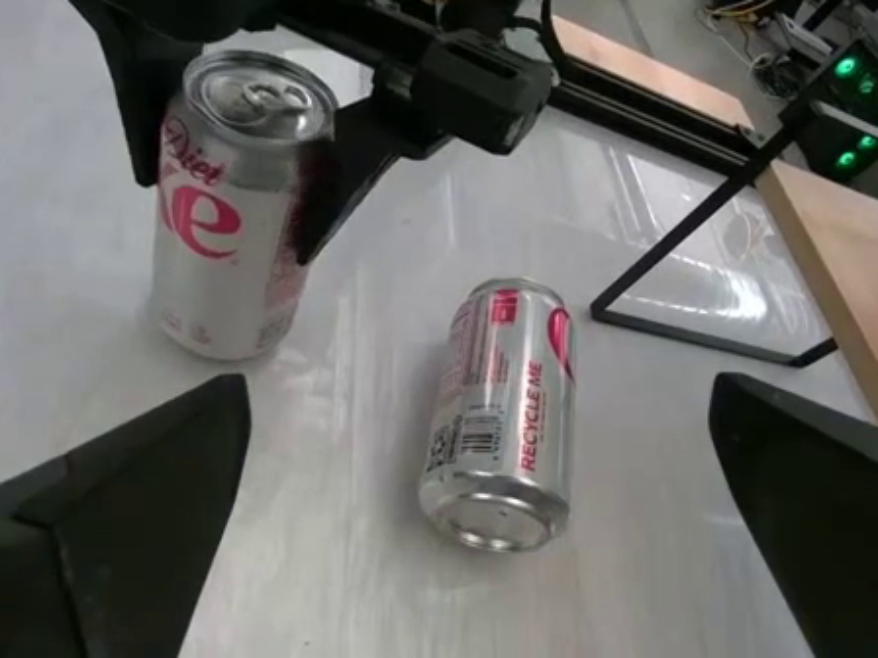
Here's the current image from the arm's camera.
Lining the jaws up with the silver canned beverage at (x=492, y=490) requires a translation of 17 mm to the right and 100 mm down.
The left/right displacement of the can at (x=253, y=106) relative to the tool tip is 66 mm to the left.
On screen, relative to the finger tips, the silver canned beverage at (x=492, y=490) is lower.
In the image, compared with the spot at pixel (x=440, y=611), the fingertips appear higher.
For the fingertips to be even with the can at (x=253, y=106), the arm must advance 121 mm.
